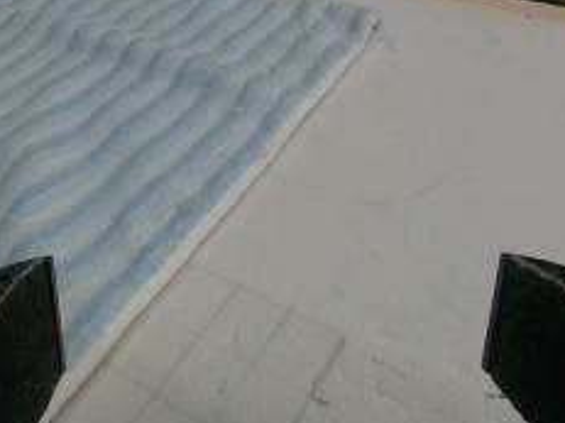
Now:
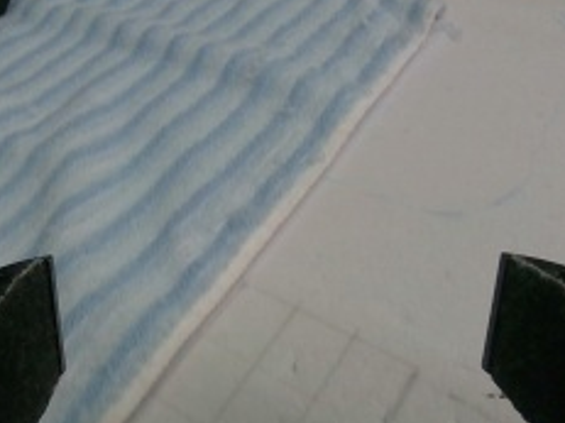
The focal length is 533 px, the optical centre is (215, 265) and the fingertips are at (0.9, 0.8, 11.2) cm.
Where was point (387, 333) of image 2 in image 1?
[319, 307]
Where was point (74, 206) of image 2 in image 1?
[33, 196]
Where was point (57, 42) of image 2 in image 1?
[17, 45]
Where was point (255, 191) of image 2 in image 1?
[203, 183]
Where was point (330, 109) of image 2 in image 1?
[274, 110]
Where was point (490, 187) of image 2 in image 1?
[415, 180]
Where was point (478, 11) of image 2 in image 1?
[411, 23]
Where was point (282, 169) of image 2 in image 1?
[229, 164]
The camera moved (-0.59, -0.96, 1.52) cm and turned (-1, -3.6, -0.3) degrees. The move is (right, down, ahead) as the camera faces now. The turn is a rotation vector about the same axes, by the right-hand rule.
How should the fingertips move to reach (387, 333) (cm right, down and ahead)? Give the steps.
Same point in image 1: (319, 307)
Lens distortion: small
Corrected for the turn = (319, 307) rotated by (1, 3.6, 0.3) degrees = (354, 299)
Shift in y = 299 - 333 = -34 px
Pixels from centre = 299 - 265 = 34 px
Depth = (focal length * move down - pixels from centre * move ahead) / shift = (533 * (-0.96) - 34 * 1.52) / (-34) = (-511.68 - 51.68) / (-34) = -563.36 / (-34) = 16.6 cm
Right of the camera = (x - centre x) * depth / focal length = (387 - 215) * 16.6 / 533 = 5.4 cm
Down from the camera = (y - centre y) * depth / focal length = (333 - 265) * 16.6 / 533 = 2.1 cm
From the fingertips = (right, down, depth) - fingertips = (5.4, 2.1, 16.6) - (0.9, 0.8, 11.2) = (4.5, 1.3, 5.4) cm
Would the fingertips close on that exact spot? no
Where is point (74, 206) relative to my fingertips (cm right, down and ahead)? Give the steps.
Same point in image 1: (33, 196)
Lens distortion: small
Corrected for the turn = (33, 196) rotated by (1, 3.6, 0.3) degrees = (70, 187)
Shift in y = 187 - 206 = -19 px
Pixels from centre = 187 - 265 = -78 px
Depth = (focal length * move down - pixels from centre * move ahead) / shift = (533 * (-0.96) - (-78) * 1.52) / (-19) = (-511.68 - (-118.56)) / (-19) = -393.12 / (-19) = 20.7 cm
Right of the camera = (x - centre x) * depth / focal length = (74 - 215) * 20.7 / 533 = -5.5 cm
Down from the camera = (y - centre y) * depth / focal length = (206 - 265) * 20.7 / 533 = -2.3 cm
From the fingertips = (right, down, depth) - fingertips = (-5.5, -2.3, 20.7) - (0.9, 0.8, 11.2) = (-6.4, -3.1, 9.5) cm
Would the fingertips close on that exact spot? no
